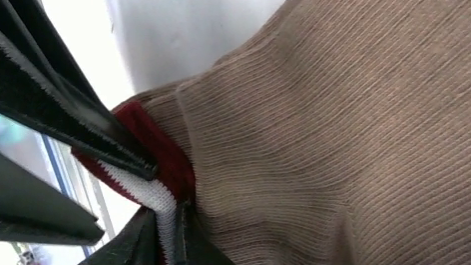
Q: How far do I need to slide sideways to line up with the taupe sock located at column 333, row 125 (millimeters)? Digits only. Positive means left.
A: -40
